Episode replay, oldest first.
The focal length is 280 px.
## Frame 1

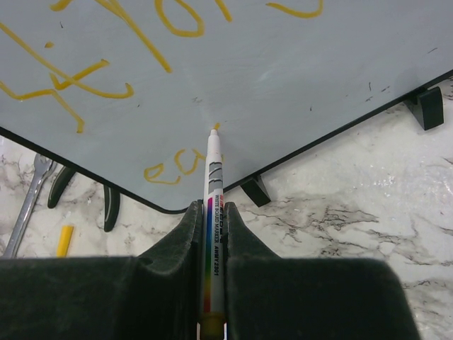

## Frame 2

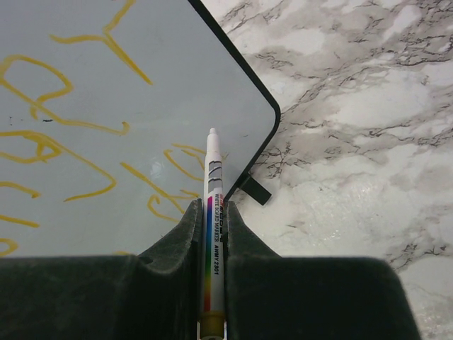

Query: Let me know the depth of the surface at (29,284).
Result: 34 millimetres
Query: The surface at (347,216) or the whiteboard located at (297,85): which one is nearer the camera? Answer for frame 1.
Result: the whiteboard located at (297,85)
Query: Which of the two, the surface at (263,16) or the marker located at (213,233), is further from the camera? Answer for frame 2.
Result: the surface at (263,16)
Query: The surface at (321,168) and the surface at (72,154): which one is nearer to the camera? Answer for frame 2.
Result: the surface at (72,154)
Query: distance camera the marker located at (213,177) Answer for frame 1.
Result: 150 millimetres
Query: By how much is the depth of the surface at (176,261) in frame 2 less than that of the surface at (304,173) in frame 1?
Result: 166 millimetres
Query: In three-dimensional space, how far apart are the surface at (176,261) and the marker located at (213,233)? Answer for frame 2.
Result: 41 millimetres
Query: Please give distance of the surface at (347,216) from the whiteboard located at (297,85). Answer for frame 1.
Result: 114 millimetres
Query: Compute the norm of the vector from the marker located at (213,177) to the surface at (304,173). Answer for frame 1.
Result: 118 millimetres
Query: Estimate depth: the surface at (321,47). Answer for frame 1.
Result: 158 millimetres
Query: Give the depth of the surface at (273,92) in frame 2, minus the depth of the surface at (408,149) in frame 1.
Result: 65 millimetres
